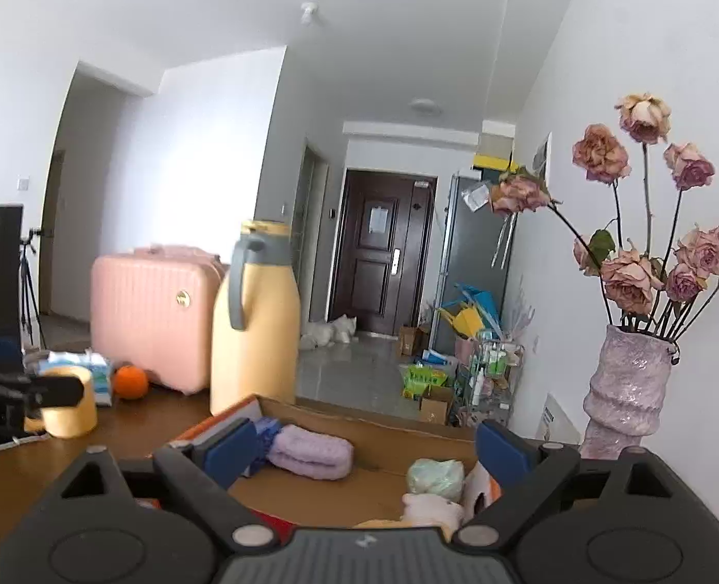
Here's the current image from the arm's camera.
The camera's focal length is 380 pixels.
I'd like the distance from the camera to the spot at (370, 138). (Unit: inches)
In this image, the depth of the spot at (370, 138) is roughly 188.9 inches.
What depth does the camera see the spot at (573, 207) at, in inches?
From the viewpoint of this photo, the spot at (573, 207) is 57.8 inches away.
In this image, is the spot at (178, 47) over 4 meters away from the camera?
no
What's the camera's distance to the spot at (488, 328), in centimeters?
The z-distance from the camera to the spot at (488, 328) is 252.5 centimeters.
